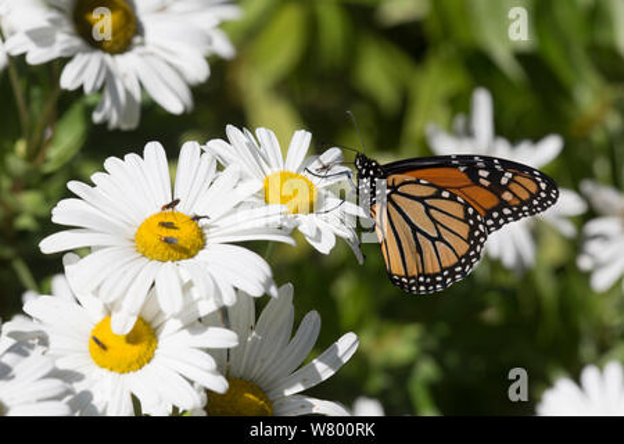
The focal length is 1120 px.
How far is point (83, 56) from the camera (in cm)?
29.0
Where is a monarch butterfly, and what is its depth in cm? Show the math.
Location: (445, 211)
Edges: (376, 231), (553, 182)
Span in pixels = √((553 - 376)² + (231 - 182)²) = 184 px
Physical span ≈ 5.2 cm
Depth = focal length × physical span / span in pixels = 1120 × 5.2 / 184 = 31.7 cm
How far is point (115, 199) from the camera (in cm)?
25.0
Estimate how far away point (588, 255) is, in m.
0.39
